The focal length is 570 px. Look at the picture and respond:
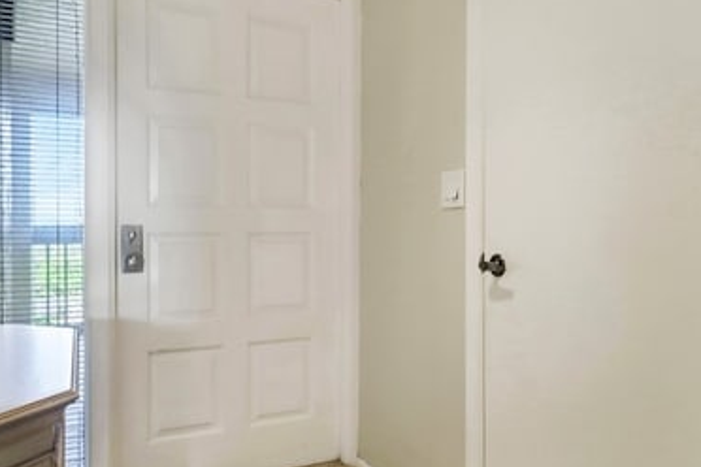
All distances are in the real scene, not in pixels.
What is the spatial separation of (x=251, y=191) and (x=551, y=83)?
1320 millimetres

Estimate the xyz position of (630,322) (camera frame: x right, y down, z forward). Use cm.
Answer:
(64, 21, 126)

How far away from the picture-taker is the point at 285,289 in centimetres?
247

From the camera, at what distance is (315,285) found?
252 centimetres

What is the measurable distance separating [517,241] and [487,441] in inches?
24.7

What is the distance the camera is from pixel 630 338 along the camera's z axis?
4.14ft

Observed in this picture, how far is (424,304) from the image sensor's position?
2.05 m

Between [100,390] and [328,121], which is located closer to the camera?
[100,390]

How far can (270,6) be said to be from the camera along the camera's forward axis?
2467mm

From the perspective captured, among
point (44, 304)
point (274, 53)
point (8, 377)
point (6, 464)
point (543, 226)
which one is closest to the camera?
point (6, 464)

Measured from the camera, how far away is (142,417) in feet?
7.25

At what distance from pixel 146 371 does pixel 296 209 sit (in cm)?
90

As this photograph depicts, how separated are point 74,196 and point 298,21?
3.82 ft

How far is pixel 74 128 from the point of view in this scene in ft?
7.06

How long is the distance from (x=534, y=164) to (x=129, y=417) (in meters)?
1.74

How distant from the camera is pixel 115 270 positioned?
217cm

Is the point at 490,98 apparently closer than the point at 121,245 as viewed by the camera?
Yes

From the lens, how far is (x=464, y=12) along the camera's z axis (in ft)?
6.15

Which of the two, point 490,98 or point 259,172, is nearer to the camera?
point 490,98

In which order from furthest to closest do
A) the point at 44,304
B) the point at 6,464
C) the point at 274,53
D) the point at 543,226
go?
the point at 274,53 > the point at 44,304 > the point at 543,226 > the point at 6,464

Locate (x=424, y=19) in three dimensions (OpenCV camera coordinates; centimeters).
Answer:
(27, -76, 210)

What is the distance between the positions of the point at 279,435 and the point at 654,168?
73.6 inches

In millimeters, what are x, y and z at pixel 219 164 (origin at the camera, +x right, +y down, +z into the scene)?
(-526, -271, 2353)
